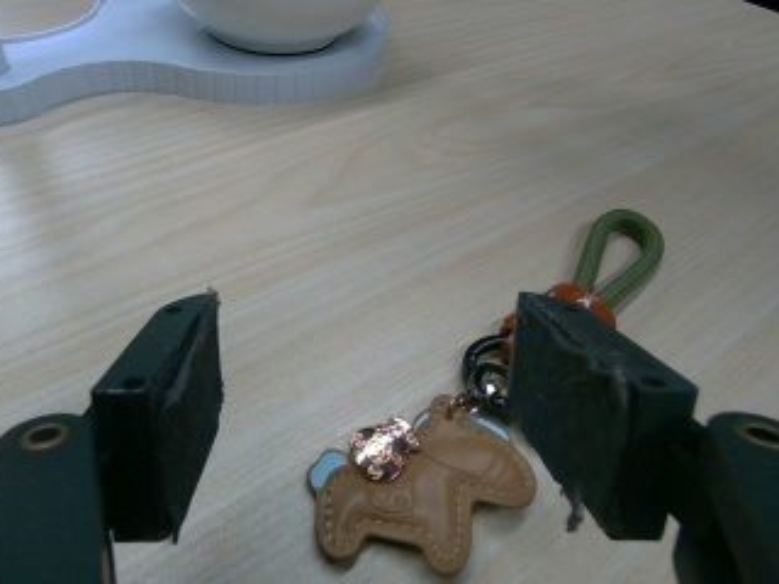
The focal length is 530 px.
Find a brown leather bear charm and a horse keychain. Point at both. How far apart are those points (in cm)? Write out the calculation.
Brown leather bear charm: pixel (466, 468), depth ≈ 13.4 cm
Horse keychain: pixel (398, 490), depth ≈ 13.0 cm
Gap in the image plane ≈ 1.8 cm
Depth gap = 13.4 − 13.0 = 0.4 cm
Total distance = √(gap in the image plane² + depth gap²) = √(1.8² + 0.4²) = 1.8 cm
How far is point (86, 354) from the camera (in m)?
0.153
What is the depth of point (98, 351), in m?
0.153
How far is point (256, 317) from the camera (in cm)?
16.9
